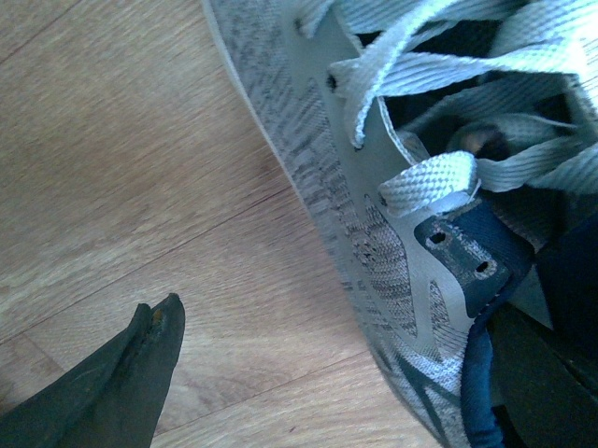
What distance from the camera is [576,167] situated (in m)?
0.068

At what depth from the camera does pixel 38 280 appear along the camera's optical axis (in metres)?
0.202

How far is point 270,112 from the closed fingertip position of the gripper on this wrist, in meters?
0.064

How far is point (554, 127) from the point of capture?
75 millimetres

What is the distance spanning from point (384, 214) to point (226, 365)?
0.180m

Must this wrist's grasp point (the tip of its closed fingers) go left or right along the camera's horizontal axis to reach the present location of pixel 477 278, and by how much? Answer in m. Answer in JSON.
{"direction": "right", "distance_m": 0.030}

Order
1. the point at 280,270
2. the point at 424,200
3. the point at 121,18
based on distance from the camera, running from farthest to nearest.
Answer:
1. the point at 280,270
2. the point at 121,18
3. the point at 424,200

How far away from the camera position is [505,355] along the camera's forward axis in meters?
0.087

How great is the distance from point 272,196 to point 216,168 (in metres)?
0.030

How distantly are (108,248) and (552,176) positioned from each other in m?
0.193

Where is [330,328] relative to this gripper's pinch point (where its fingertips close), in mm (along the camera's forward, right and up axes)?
(115, 10, -36)

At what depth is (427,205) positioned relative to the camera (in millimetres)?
73

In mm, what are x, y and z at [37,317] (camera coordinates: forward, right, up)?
(213, -151, -51)

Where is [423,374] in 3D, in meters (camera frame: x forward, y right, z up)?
(0.100, 0.034, -0.039)

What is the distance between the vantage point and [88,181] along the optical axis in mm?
177

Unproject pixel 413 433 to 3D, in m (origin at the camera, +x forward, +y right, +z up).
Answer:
(0.254, 0.079, -0.140)

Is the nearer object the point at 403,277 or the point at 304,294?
the point at 403,277

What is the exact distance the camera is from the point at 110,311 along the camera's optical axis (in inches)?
8.31

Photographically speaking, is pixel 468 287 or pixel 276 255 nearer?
pixel 468 287

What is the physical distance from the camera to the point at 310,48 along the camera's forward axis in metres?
0.089

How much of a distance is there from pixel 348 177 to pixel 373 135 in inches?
0.67

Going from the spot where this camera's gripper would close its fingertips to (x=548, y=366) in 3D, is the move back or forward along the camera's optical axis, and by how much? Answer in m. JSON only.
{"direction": "back", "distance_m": 0.027}

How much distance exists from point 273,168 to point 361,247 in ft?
0.294

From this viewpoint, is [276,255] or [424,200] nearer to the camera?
[424,200]

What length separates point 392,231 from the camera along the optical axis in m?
0.084

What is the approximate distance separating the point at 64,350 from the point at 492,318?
23.9 centimetres

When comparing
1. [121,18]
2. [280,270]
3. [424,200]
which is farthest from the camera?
[280,270]
